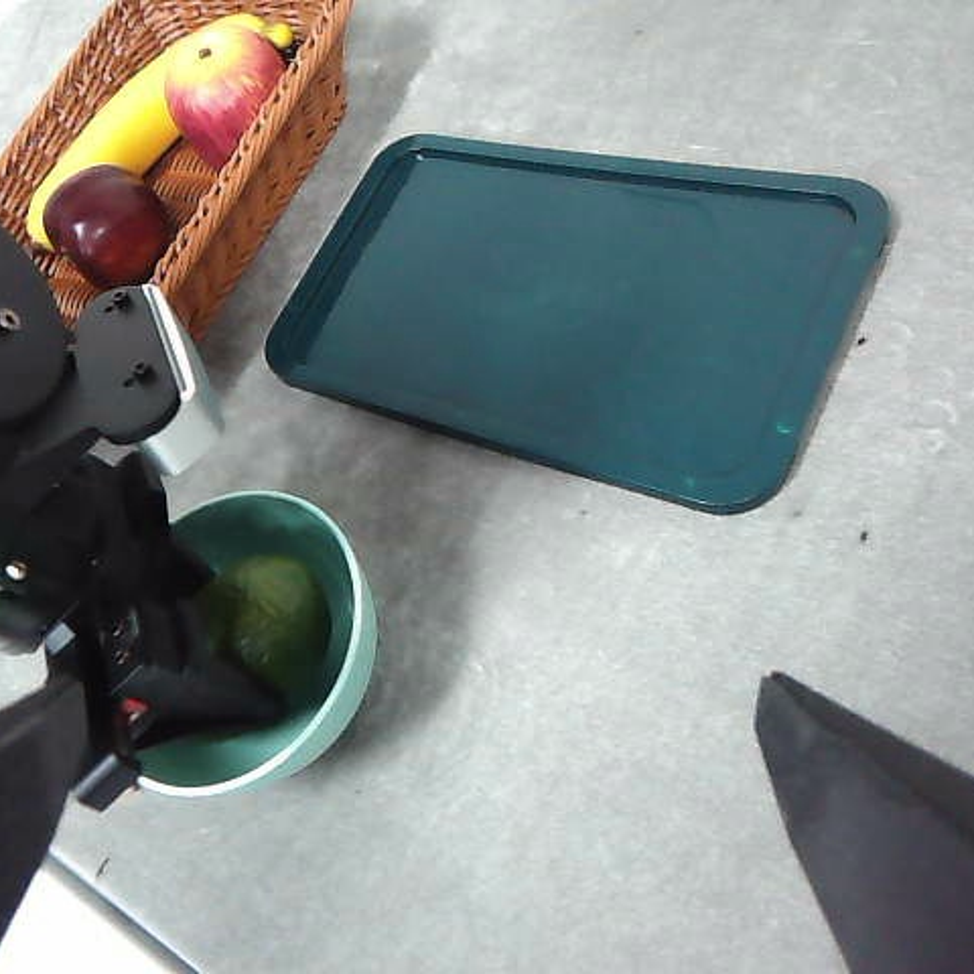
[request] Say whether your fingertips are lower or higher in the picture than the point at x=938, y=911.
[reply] In the picture, the fingertips appear higher than the point at x=938, y=911.
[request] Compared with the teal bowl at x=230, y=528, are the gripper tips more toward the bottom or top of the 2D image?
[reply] The gripper tips are closer to the bottom edge than the teal bowl at x=230, y=528.
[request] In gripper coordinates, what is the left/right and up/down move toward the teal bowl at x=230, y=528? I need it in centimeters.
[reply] Shift 7.9 centimetres left and 8.2 centimetres down.
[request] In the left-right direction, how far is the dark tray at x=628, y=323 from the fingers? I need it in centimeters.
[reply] For the dark tray: 9.2 centimetres right.
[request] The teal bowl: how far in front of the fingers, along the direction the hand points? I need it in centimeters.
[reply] About 24.3 centimetres.
